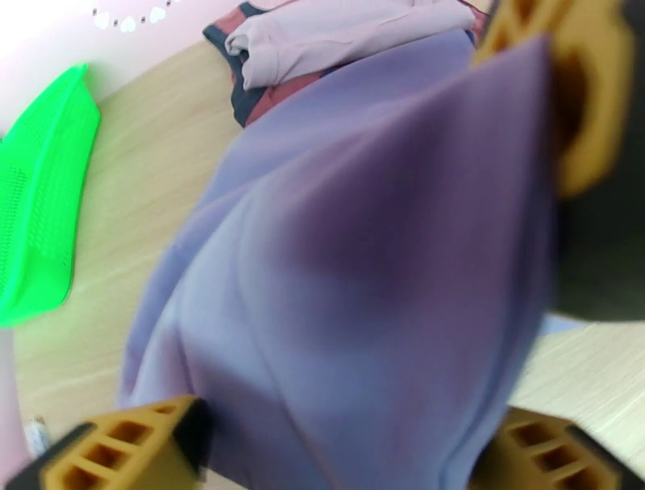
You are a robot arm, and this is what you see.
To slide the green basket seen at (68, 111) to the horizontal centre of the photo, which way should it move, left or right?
right
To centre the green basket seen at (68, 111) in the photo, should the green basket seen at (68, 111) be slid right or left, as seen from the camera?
right
